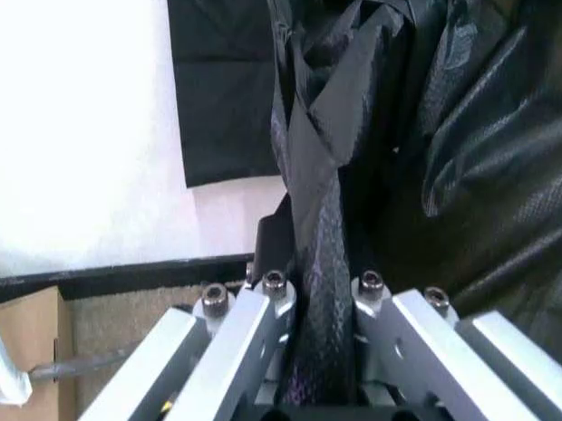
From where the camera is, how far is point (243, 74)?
1.077ft

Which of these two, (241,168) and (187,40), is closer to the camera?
(187,40)

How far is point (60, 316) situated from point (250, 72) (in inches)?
14.99

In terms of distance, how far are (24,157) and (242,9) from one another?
293 mm

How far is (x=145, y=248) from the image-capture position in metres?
0.48

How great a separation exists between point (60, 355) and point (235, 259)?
271 millimetres

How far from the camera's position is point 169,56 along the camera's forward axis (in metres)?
0.33

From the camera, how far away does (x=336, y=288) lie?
0.284 feet

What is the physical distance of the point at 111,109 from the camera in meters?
0.34

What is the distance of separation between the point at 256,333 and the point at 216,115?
30.0 centimetres

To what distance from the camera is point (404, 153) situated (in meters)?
0.14

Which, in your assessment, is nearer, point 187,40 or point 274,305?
point 274,305

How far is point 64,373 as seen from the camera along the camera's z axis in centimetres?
37.4

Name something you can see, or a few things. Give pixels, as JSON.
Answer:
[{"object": "bag", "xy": [335, 173]}]

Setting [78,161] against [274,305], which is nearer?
[274,305]

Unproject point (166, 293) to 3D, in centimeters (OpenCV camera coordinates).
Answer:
(-20.3, 11.1, 51.9)

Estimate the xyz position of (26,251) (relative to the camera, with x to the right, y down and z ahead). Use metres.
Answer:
(-0.369, 0.044, 0.419)

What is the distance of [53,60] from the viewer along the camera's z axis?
0.30 meters
